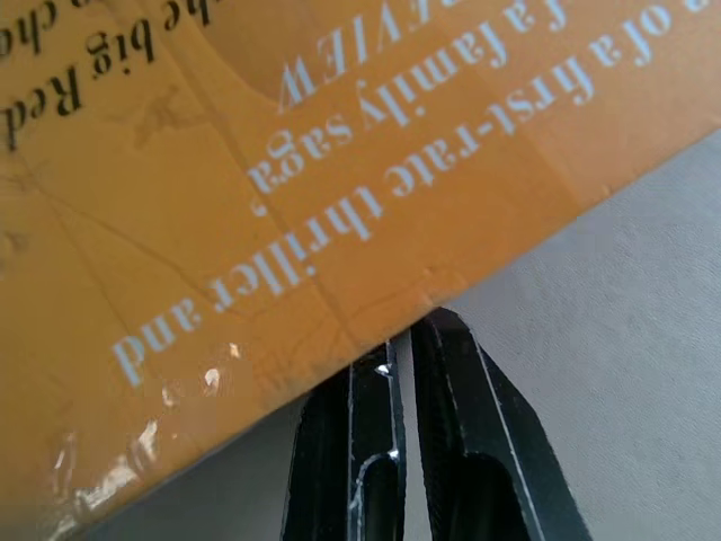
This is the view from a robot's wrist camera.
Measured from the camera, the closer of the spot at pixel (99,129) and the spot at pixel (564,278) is the spot at pixel (99,129).
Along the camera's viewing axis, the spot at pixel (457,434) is 6.0 cm out.
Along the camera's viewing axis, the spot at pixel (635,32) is 6.2 cm out.
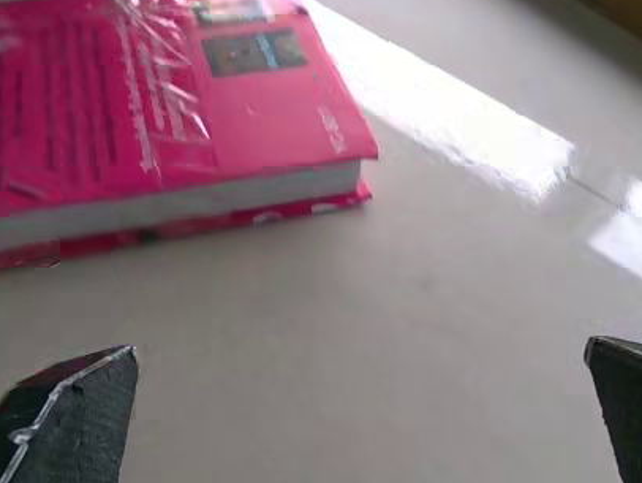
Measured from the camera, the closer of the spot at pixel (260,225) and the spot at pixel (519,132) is the spot at pixel (260,225).
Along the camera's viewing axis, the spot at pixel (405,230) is 25.8 cm out.
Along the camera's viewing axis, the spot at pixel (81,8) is 29.9 cm out.
